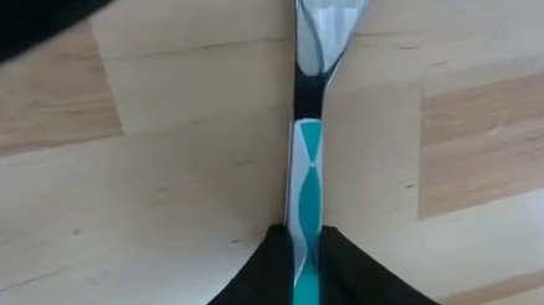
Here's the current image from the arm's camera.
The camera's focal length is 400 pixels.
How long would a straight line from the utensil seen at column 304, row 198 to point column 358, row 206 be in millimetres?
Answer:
About 15 millimeters
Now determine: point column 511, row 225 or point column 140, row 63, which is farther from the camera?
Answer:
Point column 511, row 225
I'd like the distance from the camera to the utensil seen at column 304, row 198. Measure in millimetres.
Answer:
About 92 millimeters
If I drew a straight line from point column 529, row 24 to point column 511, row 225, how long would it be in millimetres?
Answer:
About 52 millimeters
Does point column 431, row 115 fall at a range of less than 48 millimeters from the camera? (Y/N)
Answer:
N
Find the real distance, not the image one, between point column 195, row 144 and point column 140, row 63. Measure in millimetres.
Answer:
About 19 millimeters
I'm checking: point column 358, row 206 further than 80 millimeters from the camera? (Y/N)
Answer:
Y
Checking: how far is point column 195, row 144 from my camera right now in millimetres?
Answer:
About 85 millimeters
